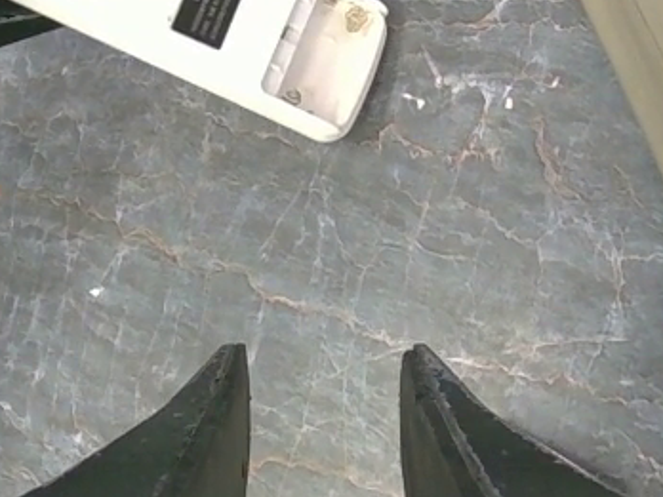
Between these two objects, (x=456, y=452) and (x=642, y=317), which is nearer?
(x=456, y=452)

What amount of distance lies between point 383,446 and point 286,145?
11.6 centimetres

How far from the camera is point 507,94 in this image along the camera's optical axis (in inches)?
10.72

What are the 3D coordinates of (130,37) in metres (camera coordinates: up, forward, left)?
(0.066, 0.261, 0.063)

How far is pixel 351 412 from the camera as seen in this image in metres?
0.27

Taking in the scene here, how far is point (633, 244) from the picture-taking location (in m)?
0.24

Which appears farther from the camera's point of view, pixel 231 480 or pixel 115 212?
pixel 115 212

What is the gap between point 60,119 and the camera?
0.37 metres

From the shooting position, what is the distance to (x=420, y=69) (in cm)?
28.9

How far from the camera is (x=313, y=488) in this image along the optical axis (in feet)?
0.90

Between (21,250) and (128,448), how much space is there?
28.8 centimetres

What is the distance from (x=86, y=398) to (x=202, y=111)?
0.405 ft

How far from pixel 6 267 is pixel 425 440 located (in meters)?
0.30

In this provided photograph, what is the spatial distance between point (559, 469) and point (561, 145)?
7.33 inches

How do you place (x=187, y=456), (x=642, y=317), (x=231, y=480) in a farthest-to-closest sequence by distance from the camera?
(x=642, y=317) > (x=231, y=480) > (x=187, y=456)

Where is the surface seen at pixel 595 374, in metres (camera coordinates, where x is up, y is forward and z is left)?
(-0.037, 0.241, -0.078)

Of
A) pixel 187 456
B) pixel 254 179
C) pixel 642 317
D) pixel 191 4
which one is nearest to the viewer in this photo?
pixel 187 456

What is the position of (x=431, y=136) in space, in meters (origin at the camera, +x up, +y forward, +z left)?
(0.038, 0.282, -0.034)

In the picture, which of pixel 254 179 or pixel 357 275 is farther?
pixel 254 179

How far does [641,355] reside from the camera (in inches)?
9.31

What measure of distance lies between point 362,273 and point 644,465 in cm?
10.8

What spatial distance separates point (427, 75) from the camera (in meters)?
0.29

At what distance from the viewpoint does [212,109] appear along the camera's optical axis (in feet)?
1.08
